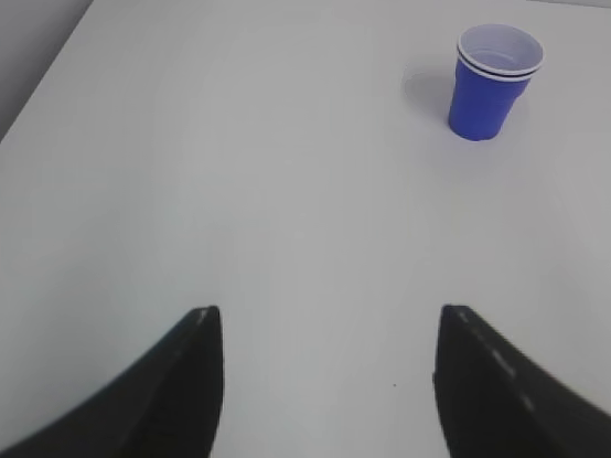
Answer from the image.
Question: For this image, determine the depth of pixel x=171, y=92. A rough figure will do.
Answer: 53 centimeters

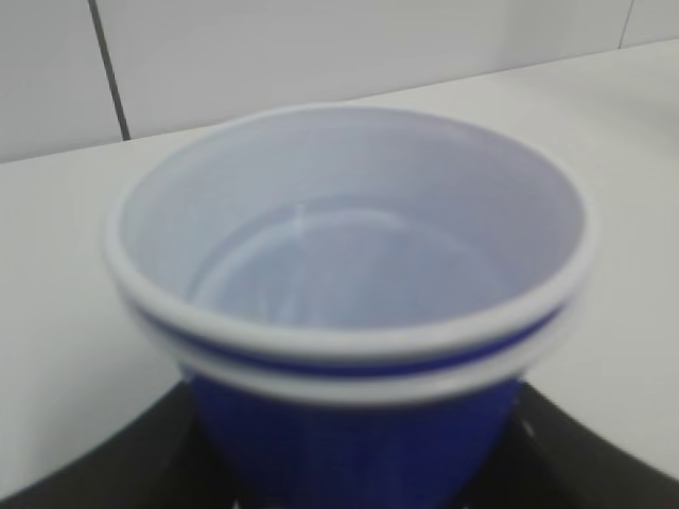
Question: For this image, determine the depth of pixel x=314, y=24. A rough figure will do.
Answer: 32 centimeters

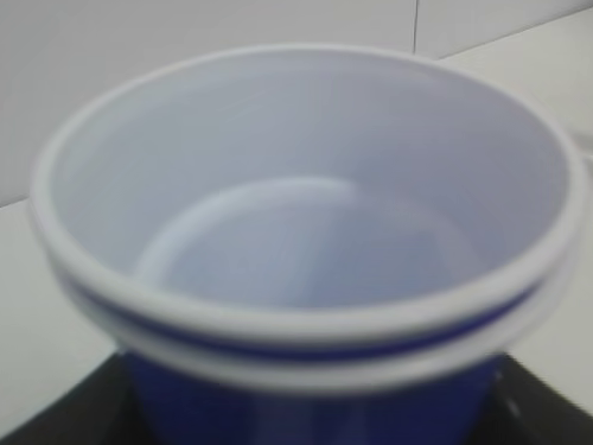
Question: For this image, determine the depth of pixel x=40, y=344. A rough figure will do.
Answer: 32 centimeters

